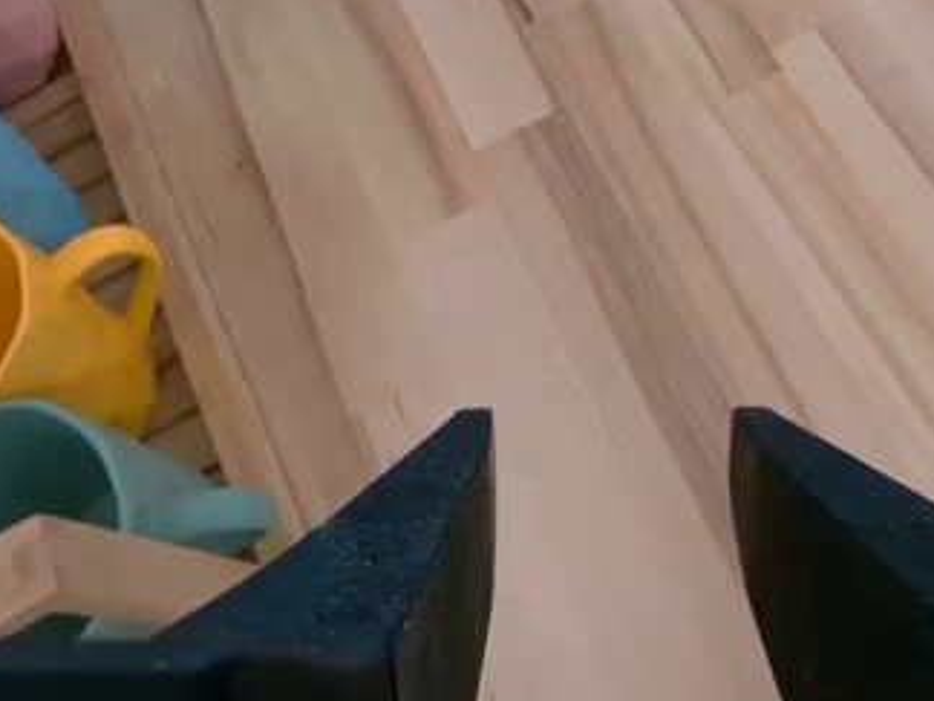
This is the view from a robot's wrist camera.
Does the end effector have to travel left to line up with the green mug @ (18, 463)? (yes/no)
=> yes
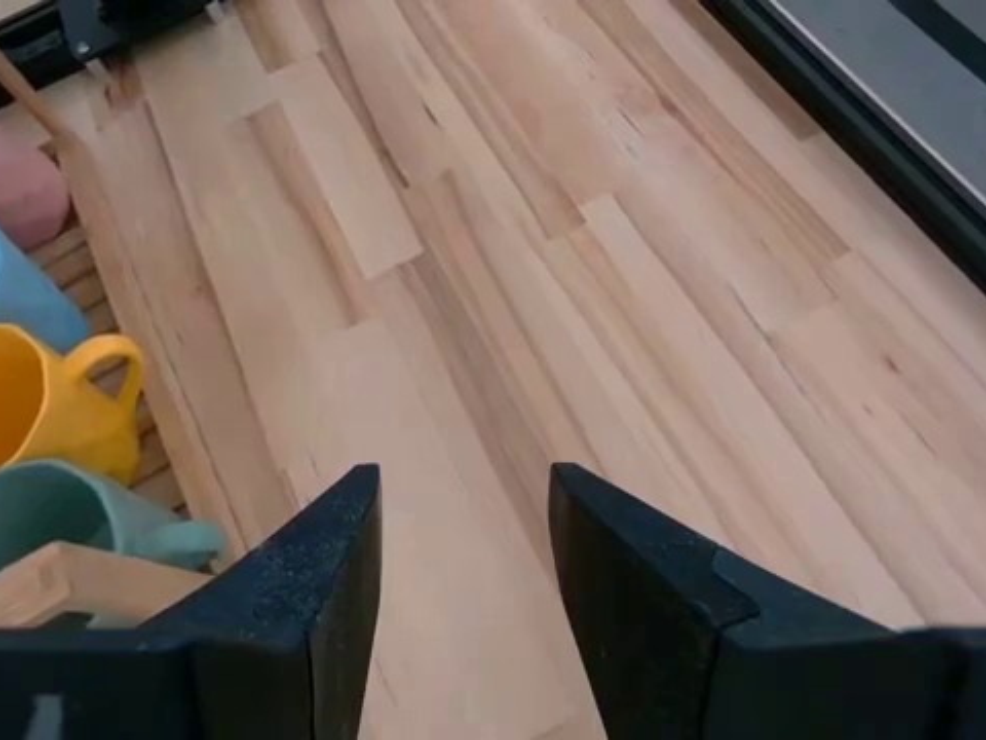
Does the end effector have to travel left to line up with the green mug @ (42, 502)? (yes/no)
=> yes
